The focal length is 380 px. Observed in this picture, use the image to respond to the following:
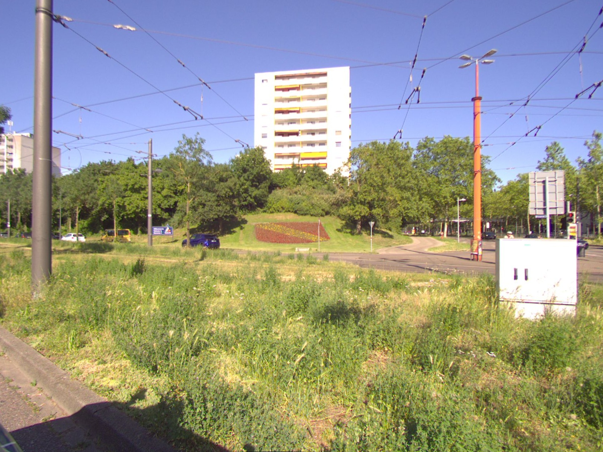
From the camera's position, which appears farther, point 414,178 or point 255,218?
point 414,178

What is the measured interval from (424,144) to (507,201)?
22.5 m

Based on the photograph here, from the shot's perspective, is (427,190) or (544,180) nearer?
(544,180)

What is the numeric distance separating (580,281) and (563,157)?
2374 inches

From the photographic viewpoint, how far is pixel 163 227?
54.2 m

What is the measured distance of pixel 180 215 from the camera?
53903 millimetres

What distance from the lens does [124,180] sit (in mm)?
51299

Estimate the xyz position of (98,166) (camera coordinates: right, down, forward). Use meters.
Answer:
(-34.40, -9.87, 61.45)

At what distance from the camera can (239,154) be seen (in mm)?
52789

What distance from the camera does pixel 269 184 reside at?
5795cm

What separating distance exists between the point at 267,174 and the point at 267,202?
12.9 feet

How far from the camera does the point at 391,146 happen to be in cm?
7527

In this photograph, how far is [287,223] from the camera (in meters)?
51.0

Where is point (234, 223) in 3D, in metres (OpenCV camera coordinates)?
(-9.19, -0.33, 51.34)

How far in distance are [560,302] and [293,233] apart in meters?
40.6

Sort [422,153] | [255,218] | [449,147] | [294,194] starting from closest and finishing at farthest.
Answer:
1. [255,218]
2. [294,194]
3. [449,147]
4. [422,153]

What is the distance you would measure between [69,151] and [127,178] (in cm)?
3025

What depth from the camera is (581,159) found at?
4847 centimetres

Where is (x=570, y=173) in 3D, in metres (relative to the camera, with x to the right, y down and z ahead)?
(37.52, -7.22, 55.28)

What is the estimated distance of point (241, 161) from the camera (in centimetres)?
5165

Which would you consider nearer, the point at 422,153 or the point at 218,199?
the point at 218,199

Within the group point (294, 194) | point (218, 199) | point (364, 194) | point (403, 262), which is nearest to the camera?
point (403, 262)

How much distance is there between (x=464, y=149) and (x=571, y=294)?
71118mm
